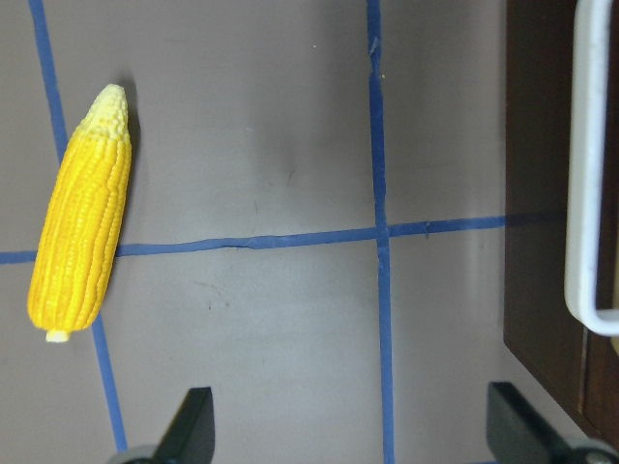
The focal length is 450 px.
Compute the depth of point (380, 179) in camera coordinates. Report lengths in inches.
14.2 in.

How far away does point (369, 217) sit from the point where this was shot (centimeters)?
37.0 cm.

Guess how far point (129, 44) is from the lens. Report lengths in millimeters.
323 mm.

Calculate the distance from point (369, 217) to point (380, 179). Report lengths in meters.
0.032 m.

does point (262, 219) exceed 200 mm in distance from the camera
Yep.

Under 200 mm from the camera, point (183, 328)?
Nope.

